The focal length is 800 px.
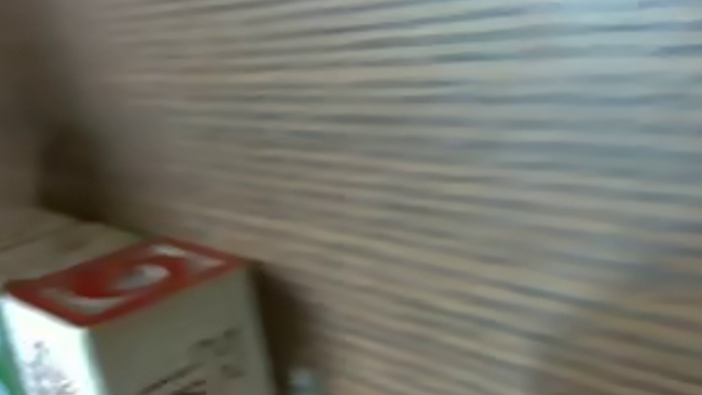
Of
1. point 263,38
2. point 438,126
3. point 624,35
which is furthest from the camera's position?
point 263,38

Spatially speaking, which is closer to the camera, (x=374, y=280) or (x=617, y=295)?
(x=617, y=295)

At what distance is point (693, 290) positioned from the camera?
78 millimetres

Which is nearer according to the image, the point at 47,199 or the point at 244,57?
the point at 244,57

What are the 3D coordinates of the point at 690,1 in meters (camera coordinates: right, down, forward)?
(0.032, -0.018, 0.070)

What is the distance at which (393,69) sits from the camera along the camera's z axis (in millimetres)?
101

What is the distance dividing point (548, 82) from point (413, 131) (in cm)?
2.2

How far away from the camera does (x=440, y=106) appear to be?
0.318 ft

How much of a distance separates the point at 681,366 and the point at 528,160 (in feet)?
0.093

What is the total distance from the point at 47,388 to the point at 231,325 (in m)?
0.031

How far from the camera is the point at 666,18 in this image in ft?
0.238

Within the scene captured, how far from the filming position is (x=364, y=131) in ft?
0.356

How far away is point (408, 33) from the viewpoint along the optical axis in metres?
0.097

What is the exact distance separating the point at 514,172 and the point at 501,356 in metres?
0.026

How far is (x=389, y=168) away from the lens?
0.107 meters

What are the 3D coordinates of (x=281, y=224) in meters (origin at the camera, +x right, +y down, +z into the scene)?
(-0.010, 0.004, 0.130)

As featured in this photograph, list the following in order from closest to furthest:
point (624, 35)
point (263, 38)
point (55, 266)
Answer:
point (624, 35)
point (263, 38)
point (55, 266)

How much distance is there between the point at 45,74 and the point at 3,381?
0.208 feet

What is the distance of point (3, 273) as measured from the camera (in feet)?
0.498

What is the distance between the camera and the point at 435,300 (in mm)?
108

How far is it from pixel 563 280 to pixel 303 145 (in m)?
0.046

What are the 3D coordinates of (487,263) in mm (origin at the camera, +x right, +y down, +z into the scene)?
(17, 8, 99)

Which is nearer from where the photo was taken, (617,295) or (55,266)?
(617,295)
